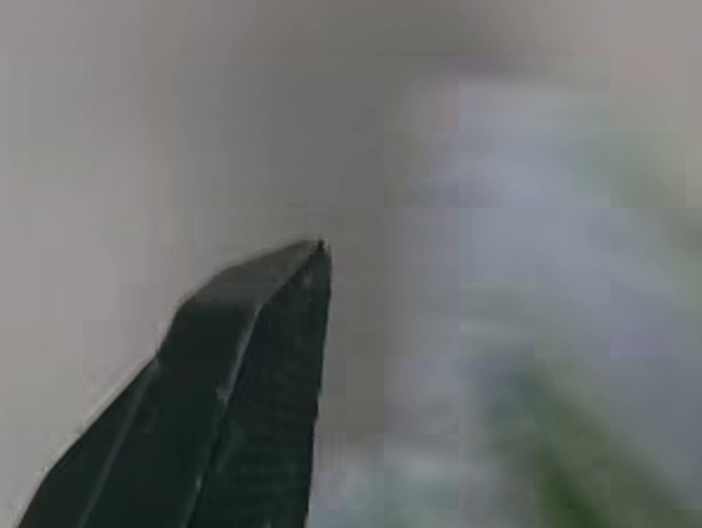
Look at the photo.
the spot at pixel column 307, row 444 depth:
3.7 inches
the spot at pixel column 495, row 15 depth:
6.3 inches
the spot at pixel column 265, row 342 depth:
3.1 inches
the spot at pixel column 64, row 262 depth:
5.2 inches
the spot at pixel column 130, row 258 depth:
5.3 inches
the spot at pixel column 196, row 328 depth:
3.0 inches
